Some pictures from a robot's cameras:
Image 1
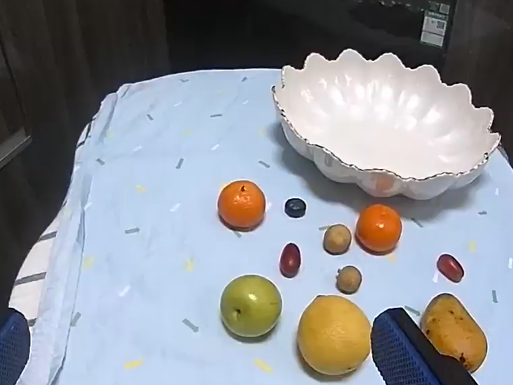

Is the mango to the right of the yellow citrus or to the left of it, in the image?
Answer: Right.
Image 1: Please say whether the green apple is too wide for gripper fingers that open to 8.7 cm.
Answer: No.
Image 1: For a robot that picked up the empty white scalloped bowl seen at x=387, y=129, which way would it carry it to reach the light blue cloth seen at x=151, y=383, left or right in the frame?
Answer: Left.
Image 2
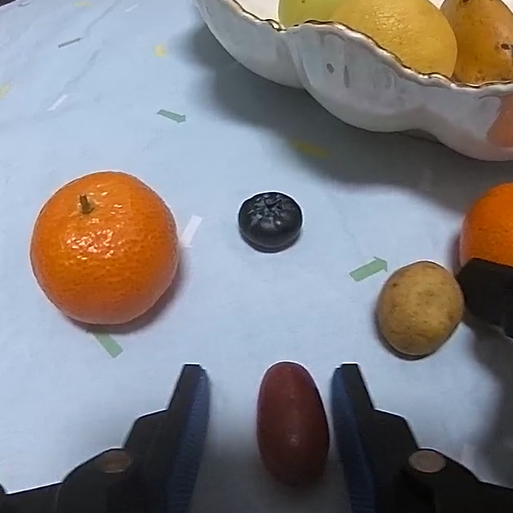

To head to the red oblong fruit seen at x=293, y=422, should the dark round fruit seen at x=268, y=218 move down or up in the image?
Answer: Down.
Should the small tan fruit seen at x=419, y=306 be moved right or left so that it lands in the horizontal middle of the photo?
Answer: Left.
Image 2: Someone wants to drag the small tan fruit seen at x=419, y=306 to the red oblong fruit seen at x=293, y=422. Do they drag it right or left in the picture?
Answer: Left.
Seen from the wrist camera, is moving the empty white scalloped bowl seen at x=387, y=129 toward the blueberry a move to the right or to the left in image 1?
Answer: Left.
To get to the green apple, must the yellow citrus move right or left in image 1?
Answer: Left.
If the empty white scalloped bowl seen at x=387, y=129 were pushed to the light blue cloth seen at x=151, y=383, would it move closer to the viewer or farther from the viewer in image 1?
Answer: Closer.
